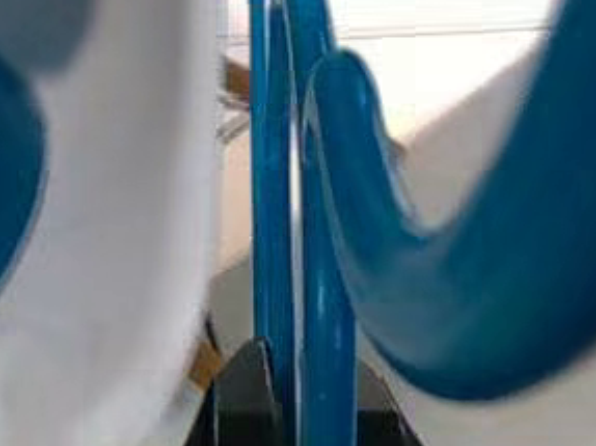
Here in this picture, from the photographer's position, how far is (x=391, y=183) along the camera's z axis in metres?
0.07

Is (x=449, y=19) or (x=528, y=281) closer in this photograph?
(x=528, y=281)

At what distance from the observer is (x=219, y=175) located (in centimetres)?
39.5

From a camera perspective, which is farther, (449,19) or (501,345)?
(449,19)

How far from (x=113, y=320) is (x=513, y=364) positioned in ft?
1.15

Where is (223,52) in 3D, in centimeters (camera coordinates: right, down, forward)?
(-3.6, -8.2, 41.1)

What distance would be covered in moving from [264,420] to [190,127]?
319mm

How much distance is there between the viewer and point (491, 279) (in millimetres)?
54

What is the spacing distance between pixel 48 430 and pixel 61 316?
56mm

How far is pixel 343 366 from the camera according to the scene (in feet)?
0.23

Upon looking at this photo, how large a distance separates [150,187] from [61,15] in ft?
0.53

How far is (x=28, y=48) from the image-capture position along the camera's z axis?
506mm

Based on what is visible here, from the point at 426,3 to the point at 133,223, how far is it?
568 millimetres

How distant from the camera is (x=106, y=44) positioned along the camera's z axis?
1.492 ft

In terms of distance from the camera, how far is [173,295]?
1.228 ft

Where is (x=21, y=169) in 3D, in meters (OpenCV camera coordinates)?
(-0.150, -0.030, 0.455)

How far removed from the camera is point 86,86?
465 millimetres

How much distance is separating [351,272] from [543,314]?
0.048 feet

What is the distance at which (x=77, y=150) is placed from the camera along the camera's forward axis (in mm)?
449

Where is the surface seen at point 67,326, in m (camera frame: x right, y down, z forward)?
(-0.112, 0.050, 0.407)
